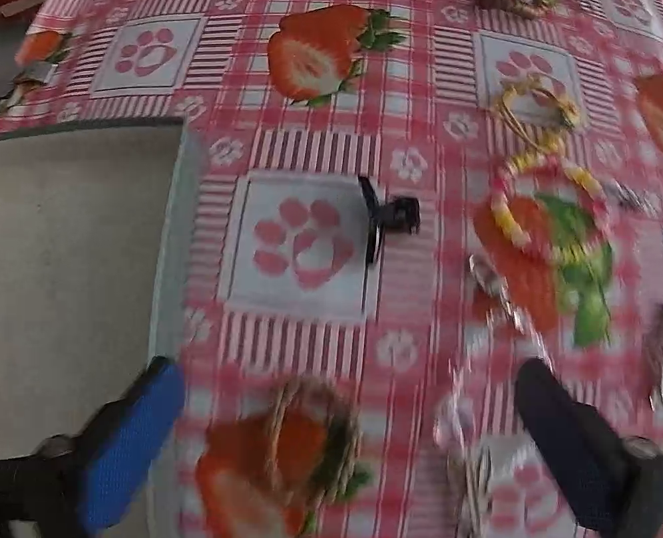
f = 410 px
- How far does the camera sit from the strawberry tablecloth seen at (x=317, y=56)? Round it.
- 22 cm
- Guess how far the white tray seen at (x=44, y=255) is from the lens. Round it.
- 19 cm
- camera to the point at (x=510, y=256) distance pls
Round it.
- 19 cm
